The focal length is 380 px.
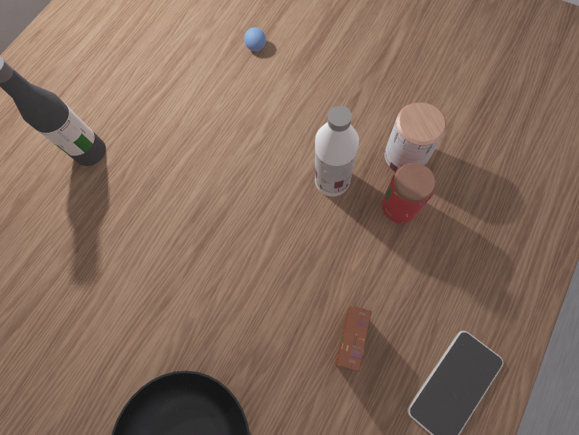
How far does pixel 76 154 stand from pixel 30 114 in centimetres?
11.1

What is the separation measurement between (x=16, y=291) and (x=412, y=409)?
0.651 metres

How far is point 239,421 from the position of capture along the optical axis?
1.733 feet

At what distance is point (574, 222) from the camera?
2.036ft

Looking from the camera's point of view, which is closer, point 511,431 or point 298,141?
point 511,431

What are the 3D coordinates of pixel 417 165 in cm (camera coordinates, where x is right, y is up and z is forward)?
(18.5, 7.4, 55.3)

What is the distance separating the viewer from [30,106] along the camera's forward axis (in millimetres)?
553

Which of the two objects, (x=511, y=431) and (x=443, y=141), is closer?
(x=511, y=431)

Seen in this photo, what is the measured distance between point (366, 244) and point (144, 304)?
0.372m

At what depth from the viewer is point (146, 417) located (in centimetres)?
54.9

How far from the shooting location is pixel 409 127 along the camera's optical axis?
1.870 feet

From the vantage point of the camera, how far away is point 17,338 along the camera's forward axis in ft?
2.011

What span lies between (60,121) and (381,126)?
0.532 metres

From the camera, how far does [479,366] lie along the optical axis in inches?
21.79

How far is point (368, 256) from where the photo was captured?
623mm

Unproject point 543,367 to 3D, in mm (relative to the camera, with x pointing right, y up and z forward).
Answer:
(762, -449, 1154)
